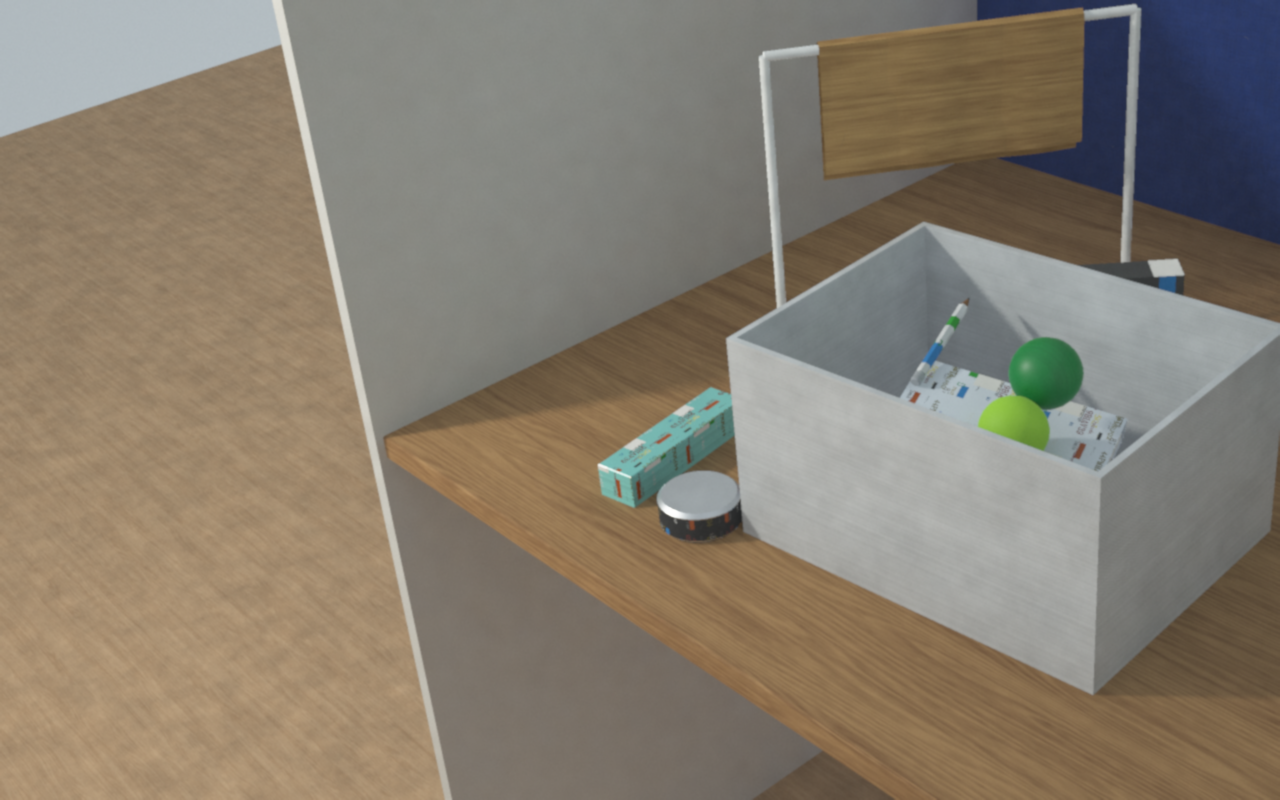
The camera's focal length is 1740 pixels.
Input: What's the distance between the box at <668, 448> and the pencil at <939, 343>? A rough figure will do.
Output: 1 foot
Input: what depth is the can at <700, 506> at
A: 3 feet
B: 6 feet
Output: B: 6 feet
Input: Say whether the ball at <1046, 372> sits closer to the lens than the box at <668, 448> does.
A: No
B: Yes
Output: B: Yes
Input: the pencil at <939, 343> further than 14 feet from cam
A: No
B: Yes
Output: A: No
